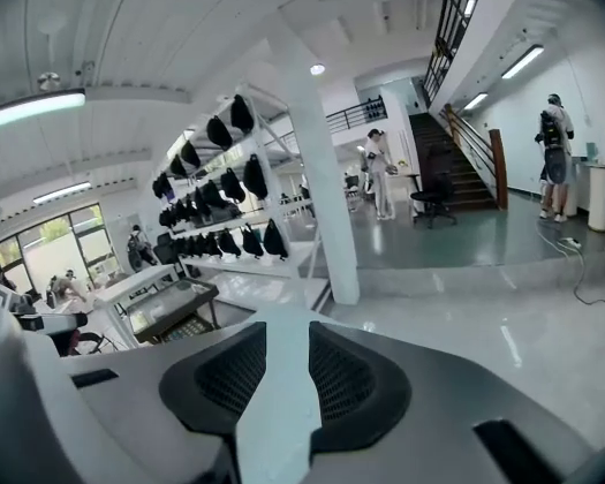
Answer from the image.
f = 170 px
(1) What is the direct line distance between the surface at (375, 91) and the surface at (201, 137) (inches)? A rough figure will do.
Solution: About 301 in
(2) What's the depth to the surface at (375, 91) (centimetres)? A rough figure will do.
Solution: About 545 cm
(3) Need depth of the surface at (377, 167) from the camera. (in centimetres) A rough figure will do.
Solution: About 282 cm
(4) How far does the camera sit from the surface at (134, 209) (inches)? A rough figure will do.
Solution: About 132 in
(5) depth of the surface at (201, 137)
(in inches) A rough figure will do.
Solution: About 50 in
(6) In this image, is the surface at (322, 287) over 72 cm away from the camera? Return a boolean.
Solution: True
